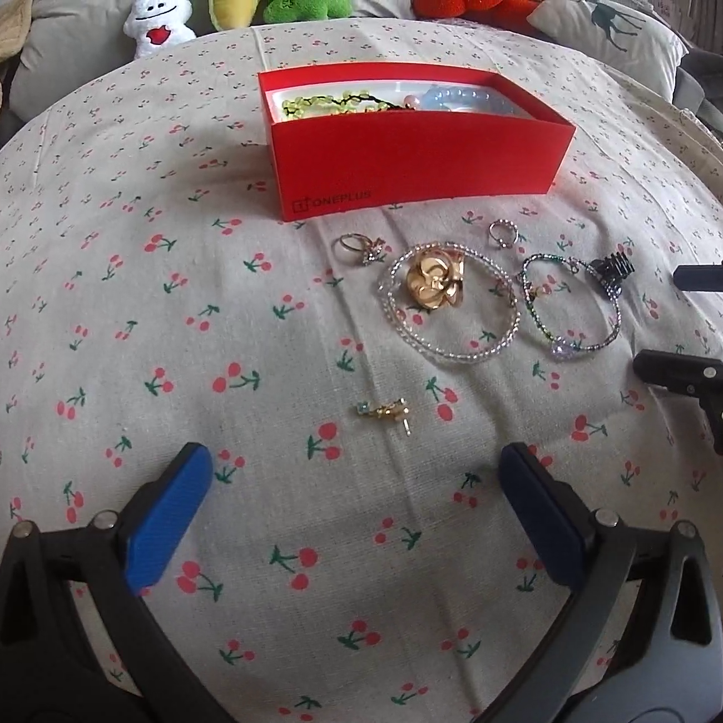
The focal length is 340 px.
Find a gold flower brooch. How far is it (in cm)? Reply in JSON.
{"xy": [434, 278], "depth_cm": 14.5}
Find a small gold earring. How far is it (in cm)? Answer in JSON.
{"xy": [387, 412], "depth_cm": 11.6}
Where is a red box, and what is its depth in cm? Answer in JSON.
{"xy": [412, 162], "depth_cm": 15.1}
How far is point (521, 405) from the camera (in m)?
0.119
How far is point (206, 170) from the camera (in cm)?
18.1
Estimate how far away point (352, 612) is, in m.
0.082
